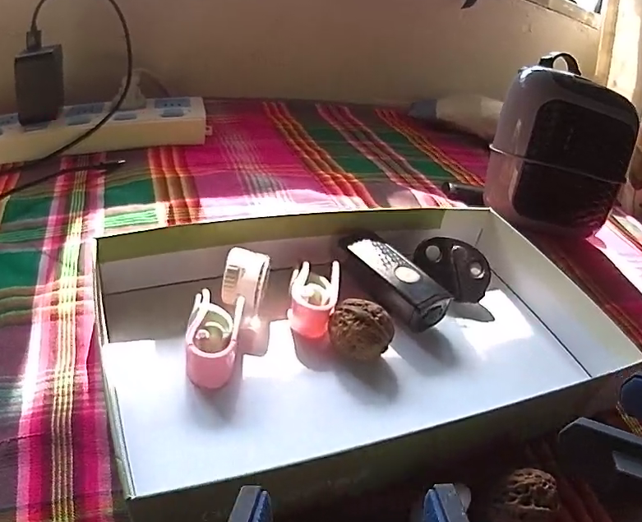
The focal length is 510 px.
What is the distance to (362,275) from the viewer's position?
269 mm

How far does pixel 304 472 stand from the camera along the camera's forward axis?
0.142 meters

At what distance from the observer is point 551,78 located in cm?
32.9

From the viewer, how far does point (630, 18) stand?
1.645 ft

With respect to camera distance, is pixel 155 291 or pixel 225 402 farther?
pixel 155 291

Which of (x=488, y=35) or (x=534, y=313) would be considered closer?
(x=534, y=313)

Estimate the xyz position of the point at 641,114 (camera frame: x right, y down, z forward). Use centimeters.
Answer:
(37.6, -19.9, 50.9)

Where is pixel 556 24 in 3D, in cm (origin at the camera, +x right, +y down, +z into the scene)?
(32.6, -36.3, 62.6)

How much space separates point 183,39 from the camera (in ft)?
1.676

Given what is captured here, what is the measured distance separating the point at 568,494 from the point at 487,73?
595mm

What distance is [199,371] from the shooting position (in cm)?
20.1

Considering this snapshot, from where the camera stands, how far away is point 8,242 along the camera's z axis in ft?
0.926

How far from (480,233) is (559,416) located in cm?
15.4

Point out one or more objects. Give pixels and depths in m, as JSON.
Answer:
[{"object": "white tray", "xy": [150, 495], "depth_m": 0.122}]

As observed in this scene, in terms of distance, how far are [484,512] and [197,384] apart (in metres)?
0.127

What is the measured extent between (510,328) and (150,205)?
0.795 feet

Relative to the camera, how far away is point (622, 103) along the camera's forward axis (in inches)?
13.23

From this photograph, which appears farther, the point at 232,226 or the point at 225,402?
the point at 232,226
